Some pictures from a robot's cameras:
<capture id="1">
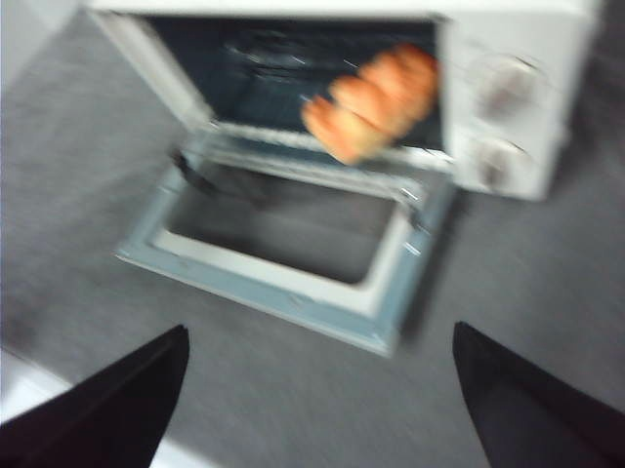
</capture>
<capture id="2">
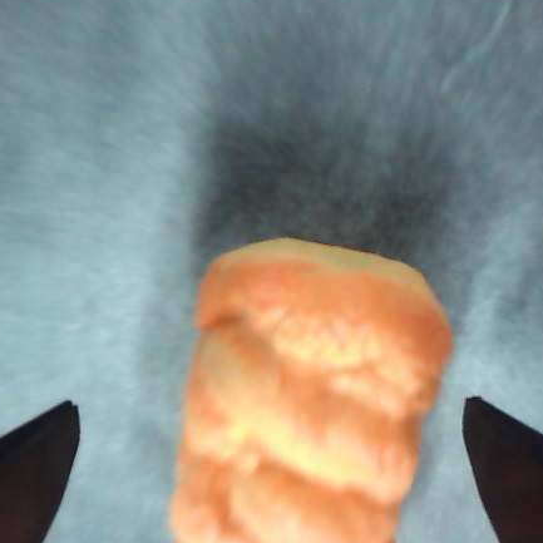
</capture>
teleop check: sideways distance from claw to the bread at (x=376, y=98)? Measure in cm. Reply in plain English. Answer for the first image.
That's 4.0 centimeters to the right.
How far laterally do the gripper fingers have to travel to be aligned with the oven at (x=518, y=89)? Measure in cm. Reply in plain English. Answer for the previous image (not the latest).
Roughly 11.6 centimeters to the right.
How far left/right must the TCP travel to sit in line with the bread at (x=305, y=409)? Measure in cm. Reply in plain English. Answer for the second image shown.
About 0.5 centimeters to the right.
